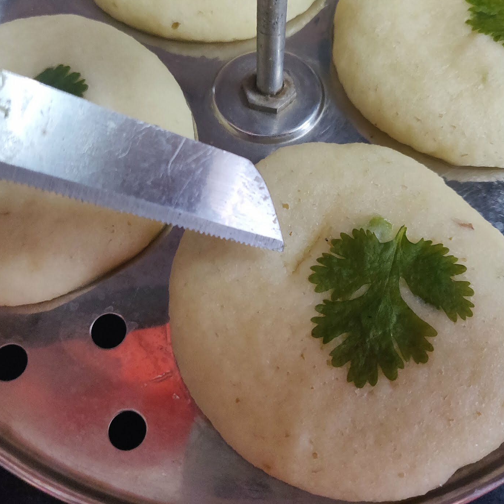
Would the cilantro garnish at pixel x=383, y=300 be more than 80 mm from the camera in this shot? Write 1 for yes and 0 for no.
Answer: 1
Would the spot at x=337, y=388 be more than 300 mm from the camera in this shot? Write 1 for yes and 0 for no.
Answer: 0
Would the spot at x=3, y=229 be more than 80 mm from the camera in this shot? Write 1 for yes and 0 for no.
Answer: 1
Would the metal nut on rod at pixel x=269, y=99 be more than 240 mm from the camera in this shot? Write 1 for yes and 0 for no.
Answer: 0
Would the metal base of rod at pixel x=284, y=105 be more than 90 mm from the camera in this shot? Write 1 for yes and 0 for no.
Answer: 1
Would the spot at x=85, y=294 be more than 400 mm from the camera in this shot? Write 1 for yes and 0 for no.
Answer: 0
